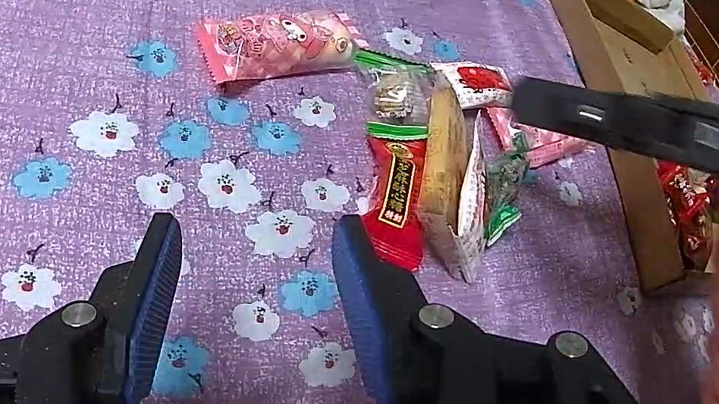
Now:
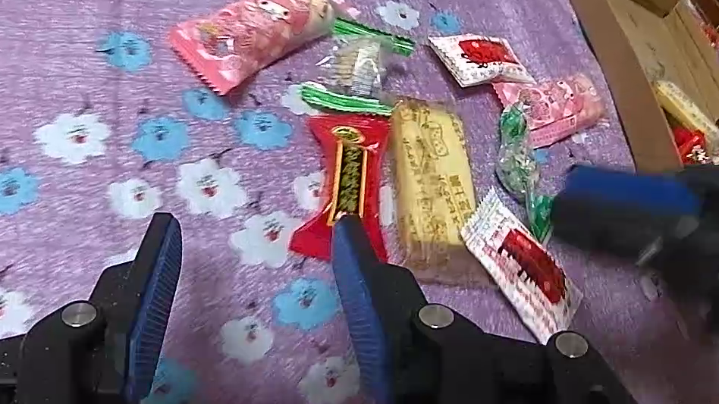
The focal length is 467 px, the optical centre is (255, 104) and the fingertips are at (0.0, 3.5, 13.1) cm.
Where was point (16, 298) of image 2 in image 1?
[46, 274]
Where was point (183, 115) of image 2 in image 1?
[206, 120]
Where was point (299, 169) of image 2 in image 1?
[307, 174]
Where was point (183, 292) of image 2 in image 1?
[200, 276]
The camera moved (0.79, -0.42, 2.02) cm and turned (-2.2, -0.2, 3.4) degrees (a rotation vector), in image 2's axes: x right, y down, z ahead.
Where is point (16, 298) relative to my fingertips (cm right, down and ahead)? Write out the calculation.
Match in image 1: (46, 274)
Lens distortion: too large to triangulate
Depth by eye ≈ 12.9 cm
Right of the camera ≈ -7.9 cm
Down from the camera ≈ 6.4 cm
Offset = (right, down, depth) - fingertips = (-7.9, 6.4, 12.9) - (0.0, 3.5, 13.1) = (-7.9, 2.9, -0.2) cm
Would closing now pinch that exact spot? no
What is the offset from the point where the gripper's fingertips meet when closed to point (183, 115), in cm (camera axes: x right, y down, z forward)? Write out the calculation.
Match in image 1: (206, 120)
Lens distortion: small
Corrected for the turn = (206, 120) rotated by (2.2, 0.2, -3.4) degrees = (208, 105)
Disparity in x = 208 - 183 = 25 px
Pixels from centre = 208 - 255 = -47 px
Depth = (focal length * move right - pixels from centre * move ahead) / disparity = (467 * 0.79 - (-47) * 2.02) / 25 = (368.93 - (-94.94)) / 25 = 463.87 / 25 = 18.6 cm
Right of the camera = (x - centre x) * depth / focal length = (183 - 255) * 18.6 / 467 = -2.9 cm
Down from the camera = (y - centre y) * depth / focal length = (115 - 104) * 18.6 / 467 = 0.4 cm
Offset = (right, down, depth) - fingertips = (-2.9, 0.4, 18.6) - (0.0, 3.5, 13.1) = (-2.9, -3.1, 5.5) cm
Would closing now pinch that exact spot? no
